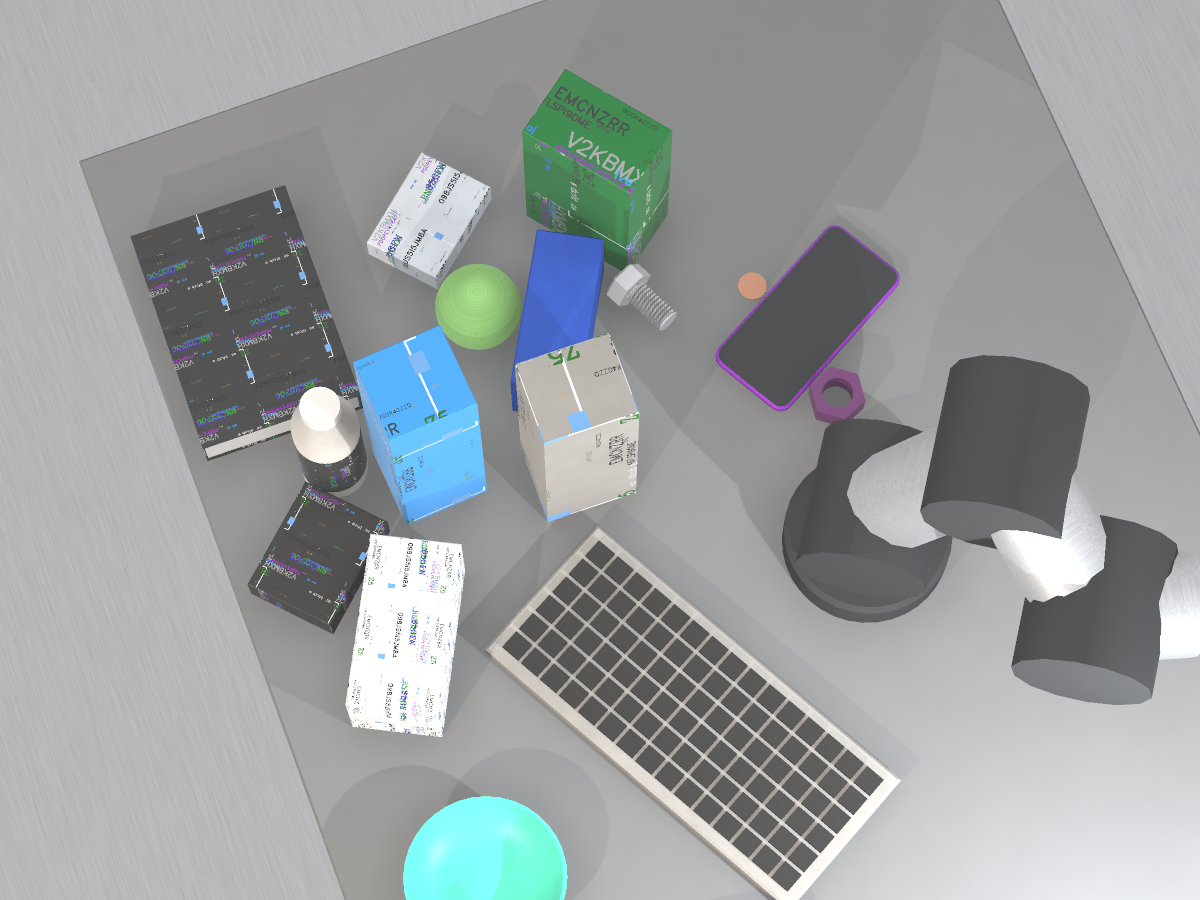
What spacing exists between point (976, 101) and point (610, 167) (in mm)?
363

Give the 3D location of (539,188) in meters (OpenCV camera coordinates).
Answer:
(-0.047, -0.202, 2.436)

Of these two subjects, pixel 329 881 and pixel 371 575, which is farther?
pixel 329 881

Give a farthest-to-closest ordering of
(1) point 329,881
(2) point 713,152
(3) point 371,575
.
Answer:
(1) point 329,881, (2) point 713,152, (3) point 371,575

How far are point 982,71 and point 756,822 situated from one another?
647mm

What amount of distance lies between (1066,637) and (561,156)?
533 mm

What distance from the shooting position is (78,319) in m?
3.245

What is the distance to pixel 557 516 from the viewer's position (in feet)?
7.954

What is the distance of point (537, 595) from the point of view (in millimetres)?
2398

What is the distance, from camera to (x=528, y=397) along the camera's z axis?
88.78 inches

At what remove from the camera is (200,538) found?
10.410ft

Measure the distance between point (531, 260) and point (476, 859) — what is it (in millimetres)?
458

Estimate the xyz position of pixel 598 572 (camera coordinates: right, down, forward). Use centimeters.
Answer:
(-0.1, 9.3, 240.4)

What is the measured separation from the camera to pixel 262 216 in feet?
8.118

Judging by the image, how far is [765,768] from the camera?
2.355 m

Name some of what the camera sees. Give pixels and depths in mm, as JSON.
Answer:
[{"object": "phone", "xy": [807, 318], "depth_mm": 2474}, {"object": "box", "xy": [317, 558], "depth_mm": 2393}]

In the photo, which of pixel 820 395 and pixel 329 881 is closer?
pixel 820 395

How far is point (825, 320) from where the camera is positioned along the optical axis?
2473 millimetres
